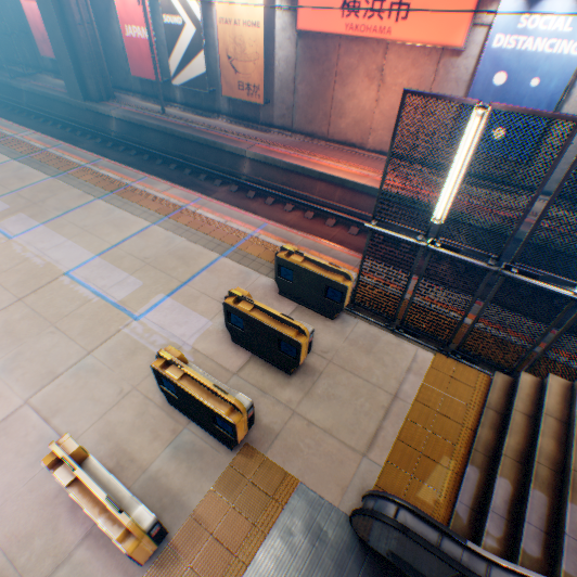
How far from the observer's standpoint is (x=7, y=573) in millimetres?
4567

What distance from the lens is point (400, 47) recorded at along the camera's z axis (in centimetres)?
1378

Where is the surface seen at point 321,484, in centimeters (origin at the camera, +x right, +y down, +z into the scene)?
(55, 337, 581)

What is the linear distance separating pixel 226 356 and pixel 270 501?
314 cm

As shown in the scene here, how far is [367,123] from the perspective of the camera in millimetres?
15872

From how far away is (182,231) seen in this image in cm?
1138

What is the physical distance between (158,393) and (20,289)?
5.48 meters

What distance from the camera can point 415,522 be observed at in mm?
4428

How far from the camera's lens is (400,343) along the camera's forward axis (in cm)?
827

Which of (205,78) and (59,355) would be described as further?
(205,78)

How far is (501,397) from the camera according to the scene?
7.05m

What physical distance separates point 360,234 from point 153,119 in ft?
45.5

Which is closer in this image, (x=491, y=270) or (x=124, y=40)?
(x=491, y=270)

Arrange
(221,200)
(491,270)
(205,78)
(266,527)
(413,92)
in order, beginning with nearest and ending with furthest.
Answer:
(266,527) → (413,92) → (491,270) → (221,200) → (205,78)

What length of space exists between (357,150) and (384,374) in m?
12.3

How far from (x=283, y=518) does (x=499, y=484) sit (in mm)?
3449

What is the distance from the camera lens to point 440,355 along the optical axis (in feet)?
26.5

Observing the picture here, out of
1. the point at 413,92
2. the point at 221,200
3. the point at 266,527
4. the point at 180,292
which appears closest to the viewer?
the point at 266,527

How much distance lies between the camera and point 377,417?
6.82 metres

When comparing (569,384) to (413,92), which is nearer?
(413,92)

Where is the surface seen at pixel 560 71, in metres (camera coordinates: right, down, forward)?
(8.12, -6.49, 11.44)

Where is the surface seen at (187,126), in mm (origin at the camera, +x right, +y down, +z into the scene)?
(-5511, -8659, 18866)

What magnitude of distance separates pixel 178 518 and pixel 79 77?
24.9 m
